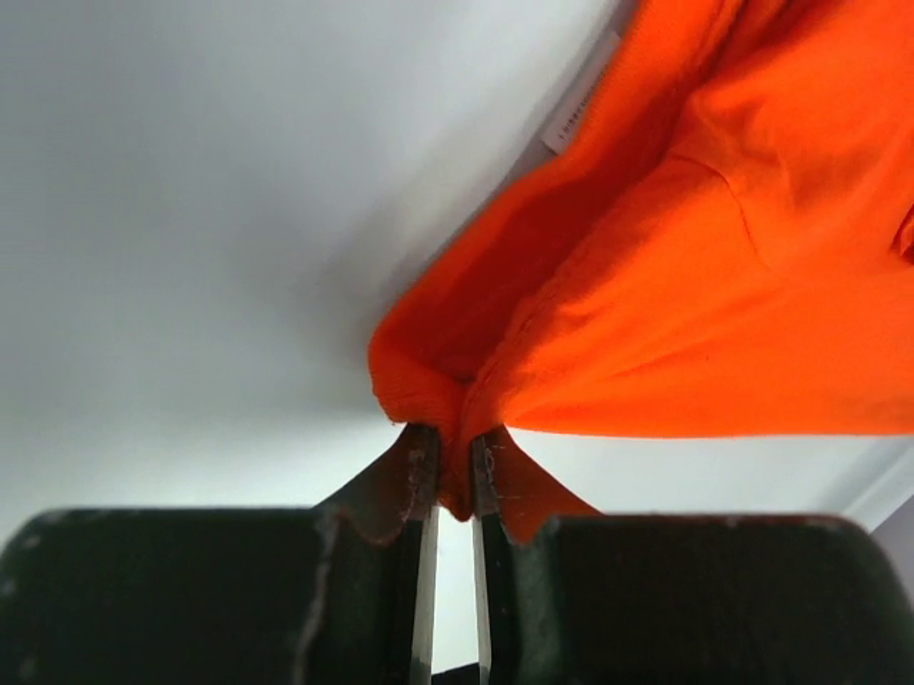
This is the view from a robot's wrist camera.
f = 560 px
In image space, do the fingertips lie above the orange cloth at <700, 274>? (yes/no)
no
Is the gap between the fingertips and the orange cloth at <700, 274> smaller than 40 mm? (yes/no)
no
